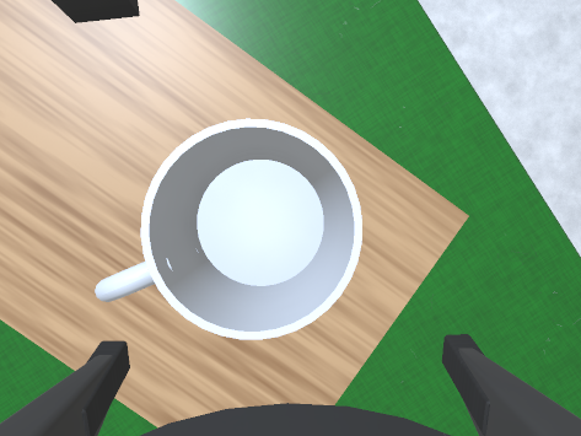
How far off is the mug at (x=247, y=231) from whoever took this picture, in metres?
It's roughly 0.267 metres from the lens.
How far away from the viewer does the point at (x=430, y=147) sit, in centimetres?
About 27.5 centimetres.
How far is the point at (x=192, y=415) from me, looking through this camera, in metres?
Somewhere near 0.271 metres.
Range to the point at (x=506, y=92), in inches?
Its depth is about 46.7 inches.
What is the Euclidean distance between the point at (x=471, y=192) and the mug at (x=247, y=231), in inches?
roughly 5.4 inches
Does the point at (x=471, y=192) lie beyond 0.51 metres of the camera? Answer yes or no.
no
